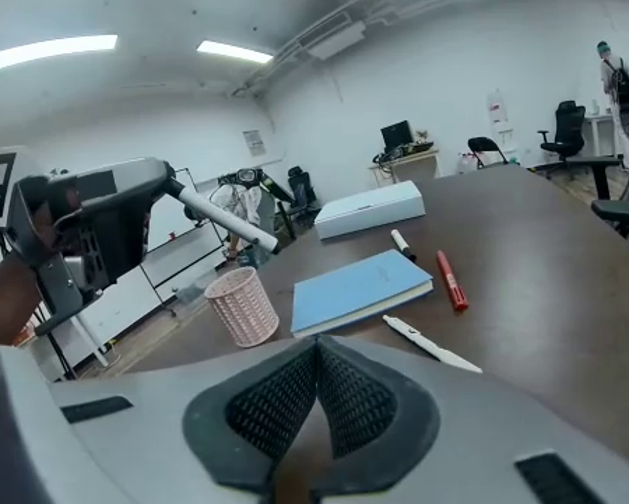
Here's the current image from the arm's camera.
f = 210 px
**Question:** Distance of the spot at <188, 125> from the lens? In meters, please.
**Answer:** 2.95 meters

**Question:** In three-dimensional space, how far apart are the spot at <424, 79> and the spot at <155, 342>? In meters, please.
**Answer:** 5.12 meters

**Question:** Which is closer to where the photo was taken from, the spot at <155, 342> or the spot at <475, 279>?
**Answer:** the spot at <475, 279>

